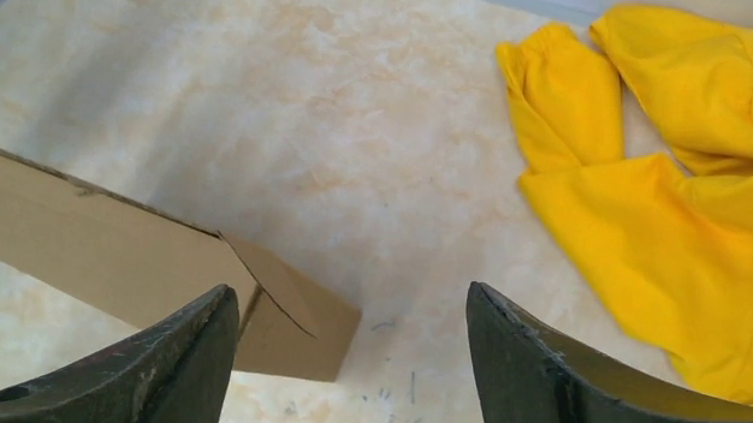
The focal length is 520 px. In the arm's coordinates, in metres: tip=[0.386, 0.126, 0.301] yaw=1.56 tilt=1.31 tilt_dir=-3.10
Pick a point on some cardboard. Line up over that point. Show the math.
Cardboard: at (119, 255)
Going straight down, the gripper lands at: (430, 401)
Error right in the image ≈ -0.155 m
Error up in the image ≈ 0.061 m
Image right, in the arm's axes = (cos(yaw), sin(yaw)) = (cos(1.56), sin(1.56)) = (0.011, 1.000)
Image up, in the arm's axes = (-sin(yaw), cos(yaw)) = (-1.000, 0.011)
Move = error right · image right + error up · image up = -0.155 · (0.011, 1.000) + 0.061 · (-1.000, 0.011) = (-0.063, -0.154) m
Target = tip + move = (0.386, 0.126) + (-0.063, -0.154) = (0.323, -0.028) m
Length of the move = √((-0.063)² + (-0.154)²) = 0.166 m
Already lined up (within 0.02 m)? 0.166 ≥ 0.02, so no
